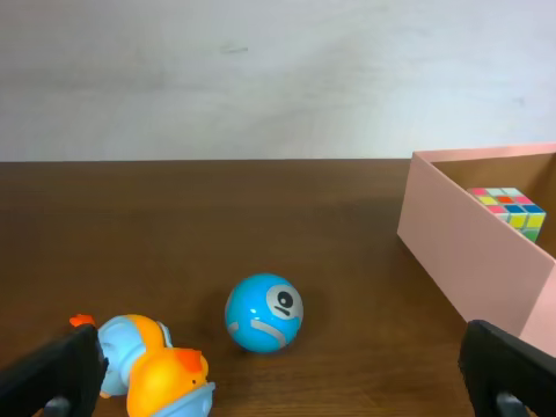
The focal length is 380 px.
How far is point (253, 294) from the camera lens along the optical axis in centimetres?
26.5

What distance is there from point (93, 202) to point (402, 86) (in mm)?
474

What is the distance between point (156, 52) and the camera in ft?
1.75

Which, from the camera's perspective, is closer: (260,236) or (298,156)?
(260,236)

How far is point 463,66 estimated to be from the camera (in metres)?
0.56

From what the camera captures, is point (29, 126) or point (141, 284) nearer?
point (141, 284)

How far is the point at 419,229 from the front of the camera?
38.3 cm

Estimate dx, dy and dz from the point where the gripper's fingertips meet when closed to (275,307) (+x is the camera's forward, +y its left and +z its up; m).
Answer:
(0.167, 0.003, -0.035)

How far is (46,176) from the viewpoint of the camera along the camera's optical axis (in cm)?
56.4

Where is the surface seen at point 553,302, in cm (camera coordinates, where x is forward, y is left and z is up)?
(23.9, -17.9, -6.2)

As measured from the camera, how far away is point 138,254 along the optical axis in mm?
401

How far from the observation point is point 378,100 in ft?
1.90

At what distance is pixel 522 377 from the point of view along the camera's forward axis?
7.1 cm

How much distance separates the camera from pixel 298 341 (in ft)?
0.99

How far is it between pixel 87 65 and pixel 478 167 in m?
0.53

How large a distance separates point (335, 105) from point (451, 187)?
0.990 ft

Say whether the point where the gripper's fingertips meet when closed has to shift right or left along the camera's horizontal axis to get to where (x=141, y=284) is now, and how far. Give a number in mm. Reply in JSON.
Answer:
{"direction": "left", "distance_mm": 130}

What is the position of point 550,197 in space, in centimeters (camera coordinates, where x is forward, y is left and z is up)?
(41.8, -31.1, 1.3)

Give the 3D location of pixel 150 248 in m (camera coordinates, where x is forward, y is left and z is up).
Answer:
(0.409, 0.138, -0.043)

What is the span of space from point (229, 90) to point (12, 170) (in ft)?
1.17

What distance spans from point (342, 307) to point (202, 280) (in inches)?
5.32

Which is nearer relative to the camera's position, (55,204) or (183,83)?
(55,204)

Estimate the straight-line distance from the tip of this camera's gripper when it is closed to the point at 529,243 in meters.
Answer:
0.22

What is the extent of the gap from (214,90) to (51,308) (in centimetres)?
36.6

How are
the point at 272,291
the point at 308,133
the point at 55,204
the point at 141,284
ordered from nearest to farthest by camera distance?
the point at 272,291, the point at 141,284, the point at 55,204, the point at 308,133

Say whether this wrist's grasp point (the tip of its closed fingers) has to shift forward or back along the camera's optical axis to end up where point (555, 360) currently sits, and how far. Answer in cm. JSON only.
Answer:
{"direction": "back", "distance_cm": 2.6}

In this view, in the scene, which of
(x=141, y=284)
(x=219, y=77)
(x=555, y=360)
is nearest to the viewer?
(x=555, y=360)
